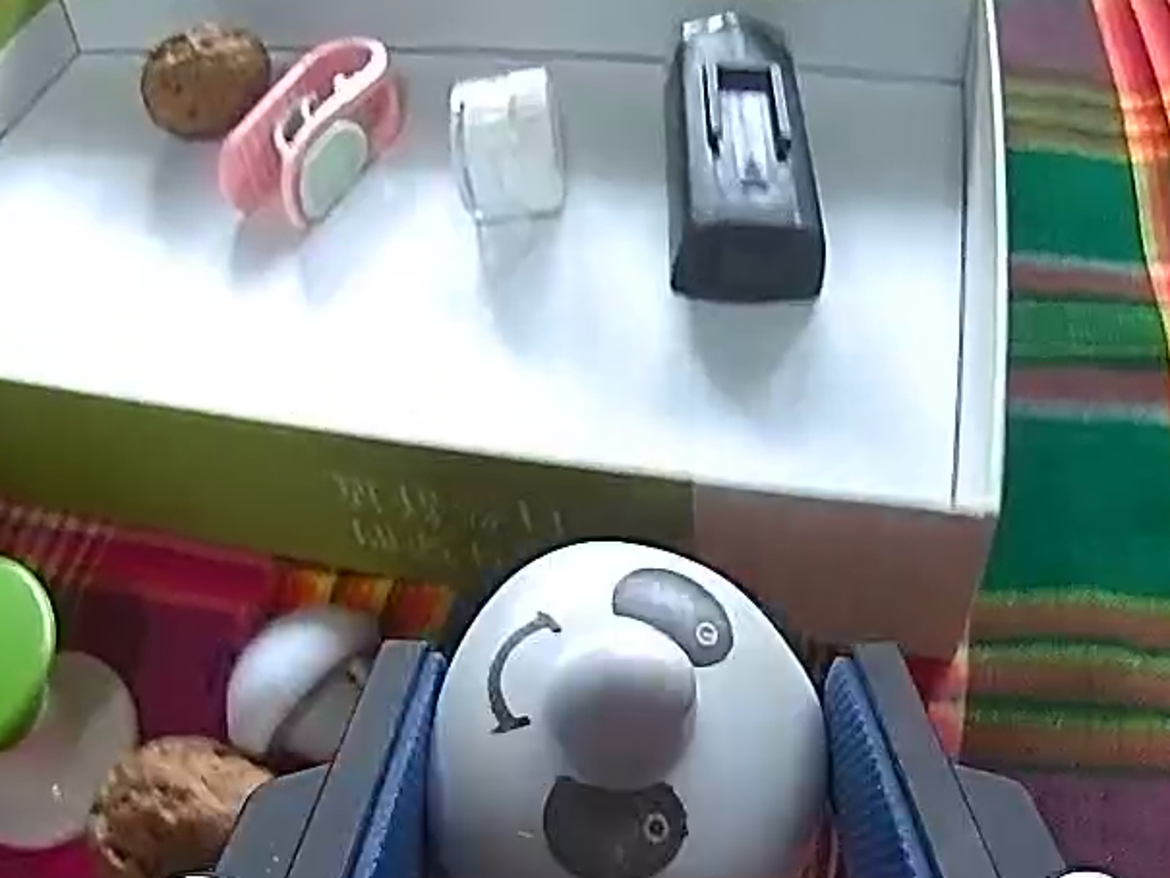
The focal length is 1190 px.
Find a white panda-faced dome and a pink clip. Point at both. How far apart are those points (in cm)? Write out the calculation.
White panda-faced dome: at (629, 753), depth ~ 10.0 cm
Pink clip: at (339, 107), depth ~ 23.5 cm
Difference across the image ~ 10.6 cm
Depth difference = 23.5 - 10.0 = 13.5 cm
Distance = sqrt(difference across the image**2 + depth difference**2) = sqrt(10.6**2 + 13.5**2) = 17.2 cm
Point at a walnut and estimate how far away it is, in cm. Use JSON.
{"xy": [167, 815], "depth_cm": 12.6}
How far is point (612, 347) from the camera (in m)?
0.207
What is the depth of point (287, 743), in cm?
14.4
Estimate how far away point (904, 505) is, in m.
0.138
